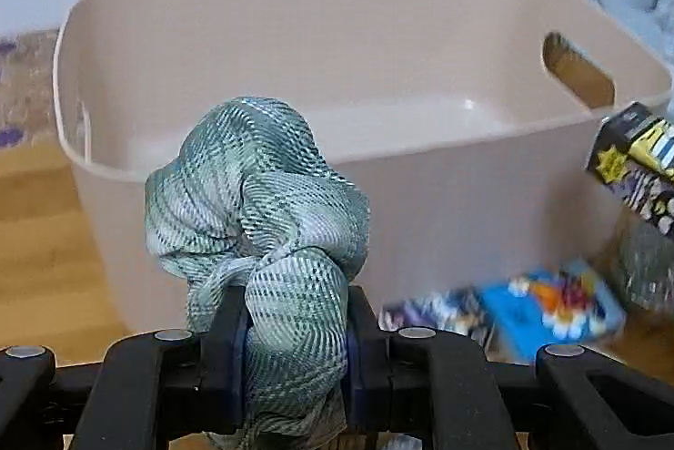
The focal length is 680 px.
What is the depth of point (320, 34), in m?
0.438
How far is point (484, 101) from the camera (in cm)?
47.5
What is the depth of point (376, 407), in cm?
10.0
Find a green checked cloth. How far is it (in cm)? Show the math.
Position in the image: (248, 207)
Opposite edges: (217, 107), (329, 438)
Size in pixels = √((329 − 217)² + (438 − 107)²) = 349 px
Physical size ≈ 7.7 cm
Depth = focal length × physical size ÷ size in pixels = 680 × 7.7 ÷ 349 = 15.0 cm
